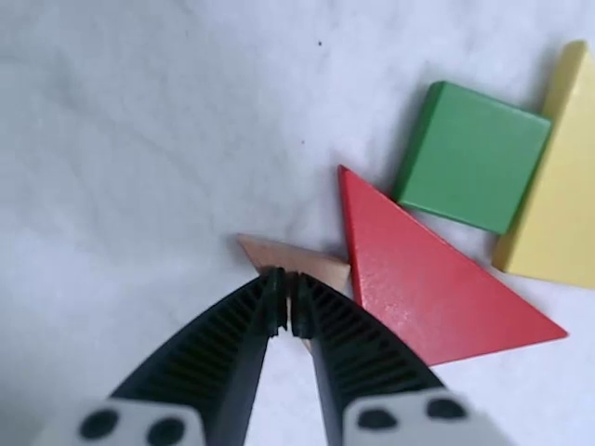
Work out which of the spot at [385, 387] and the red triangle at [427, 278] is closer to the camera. spot at [385, 387]
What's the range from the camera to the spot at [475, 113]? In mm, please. 113
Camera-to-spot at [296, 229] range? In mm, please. 128
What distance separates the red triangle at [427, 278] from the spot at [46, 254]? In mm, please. 111
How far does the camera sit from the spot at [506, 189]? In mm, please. 118
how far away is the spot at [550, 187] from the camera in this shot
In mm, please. 119
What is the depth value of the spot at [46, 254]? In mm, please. 122
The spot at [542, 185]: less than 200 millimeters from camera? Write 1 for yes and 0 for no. 1
